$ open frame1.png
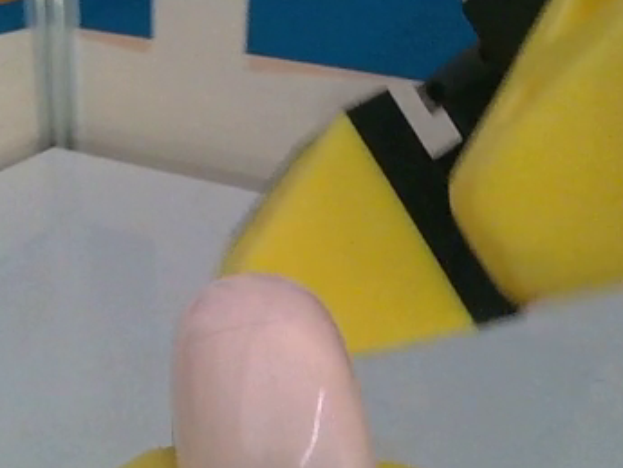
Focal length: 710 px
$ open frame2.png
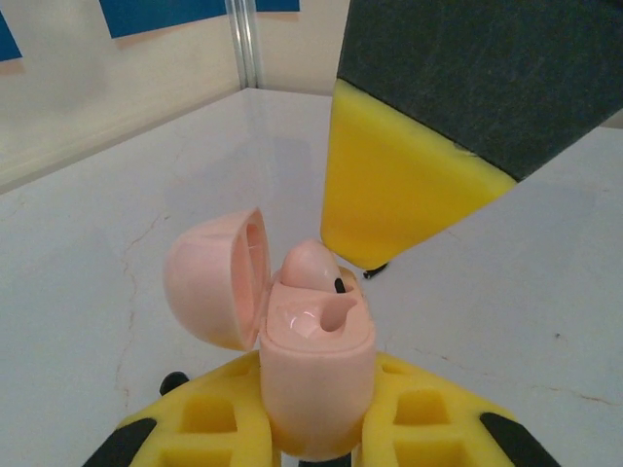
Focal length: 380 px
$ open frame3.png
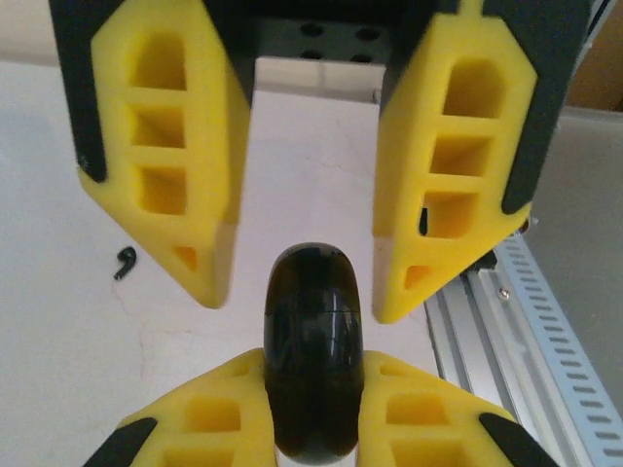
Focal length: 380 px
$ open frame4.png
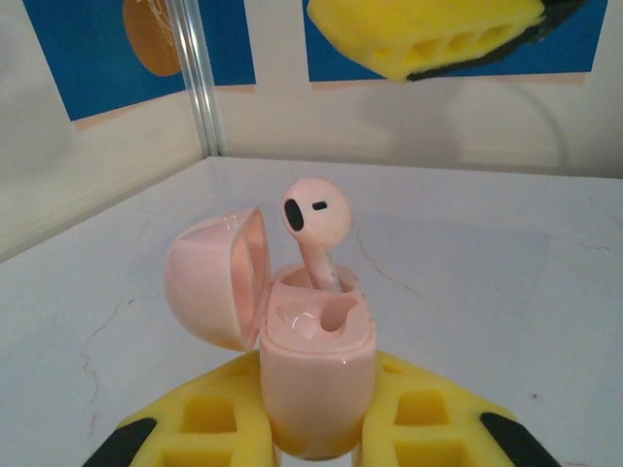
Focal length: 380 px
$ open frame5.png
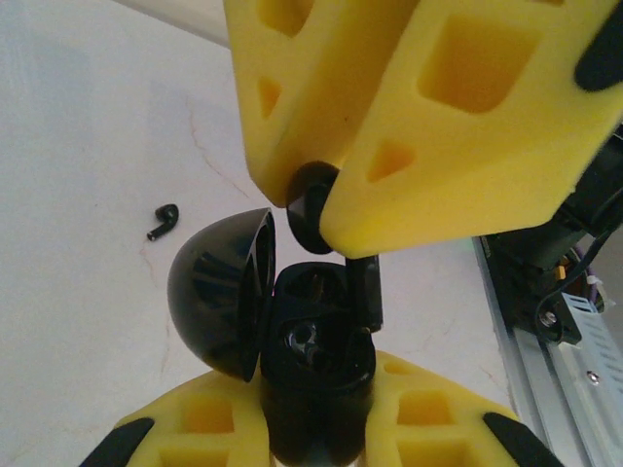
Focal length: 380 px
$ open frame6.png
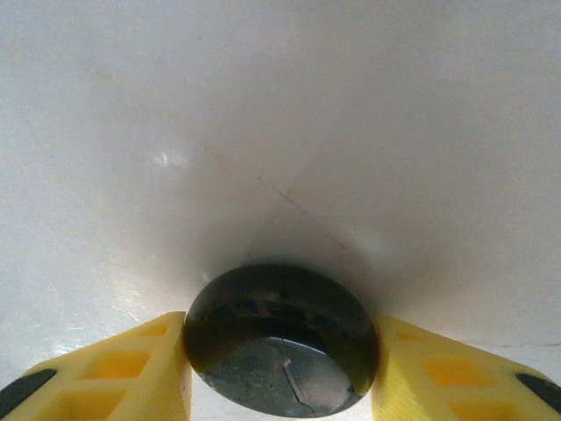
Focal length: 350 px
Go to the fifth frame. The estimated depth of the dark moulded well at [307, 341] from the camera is 7.1 cm.
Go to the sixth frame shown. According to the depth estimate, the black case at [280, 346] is 7.3 cm from the camera.
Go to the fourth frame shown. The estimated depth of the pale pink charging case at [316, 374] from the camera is 5.8 cm.
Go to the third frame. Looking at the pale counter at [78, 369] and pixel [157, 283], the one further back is pixel [157, 283].
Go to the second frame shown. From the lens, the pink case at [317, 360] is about 5.8 cm away.
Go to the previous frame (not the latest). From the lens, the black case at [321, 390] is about 6.1 cm away.
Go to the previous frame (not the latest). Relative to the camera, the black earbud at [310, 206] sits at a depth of 6.4 cm.
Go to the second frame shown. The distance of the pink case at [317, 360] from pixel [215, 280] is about 2.0 cm.
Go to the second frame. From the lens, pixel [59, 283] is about 30.6 cm away.
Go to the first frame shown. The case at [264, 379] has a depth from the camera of 6.9 cm.
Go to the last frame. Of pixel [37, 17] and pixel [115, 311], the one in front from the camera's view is pixel [37, 17].
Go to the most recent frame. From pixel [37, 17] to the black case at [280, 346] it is 7.8 cm.
